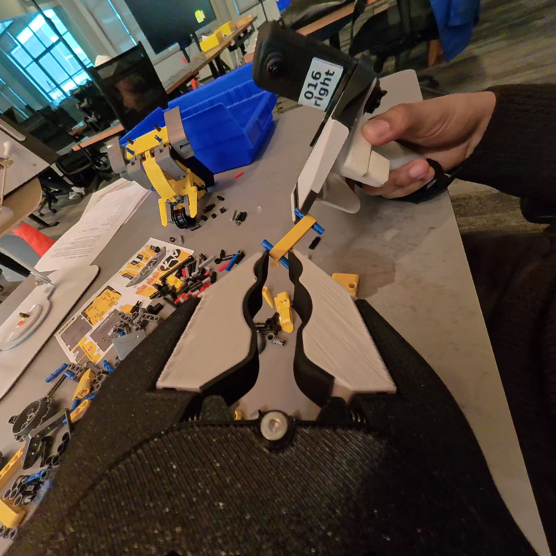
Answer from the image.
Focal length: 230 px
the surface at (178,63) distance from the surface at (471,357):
6.945 meters
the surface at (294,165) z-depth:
0.368 meters
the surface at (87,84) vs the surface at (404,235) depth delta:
1.714 meters
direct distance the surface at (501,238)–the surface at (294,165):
0.294 meters
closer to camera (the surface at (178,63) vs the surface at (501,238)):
the surface at (501,238)
